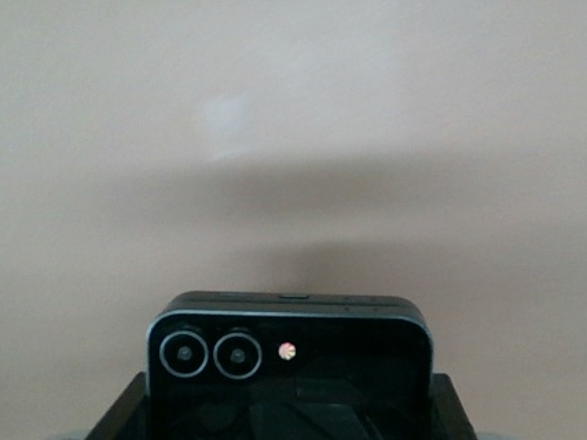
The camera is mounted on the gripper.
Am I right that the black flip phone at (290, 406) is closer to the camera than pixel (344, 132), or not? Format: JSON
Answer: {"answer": true}
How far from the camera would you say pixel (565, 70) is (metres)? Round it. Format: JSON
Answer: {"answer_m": 0.26}
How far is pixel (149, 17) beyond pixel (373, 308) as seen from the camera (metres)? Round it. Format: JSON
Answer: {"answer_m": 0.12}
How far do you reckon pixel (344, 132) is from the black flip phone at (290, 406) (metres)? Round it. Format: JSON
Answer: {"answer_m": 0.16}
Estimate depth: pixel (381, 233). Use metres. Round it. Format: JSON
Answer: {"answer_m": 0.28}
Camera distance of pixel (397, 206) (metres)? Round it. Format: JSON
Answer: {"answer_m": 0.28}
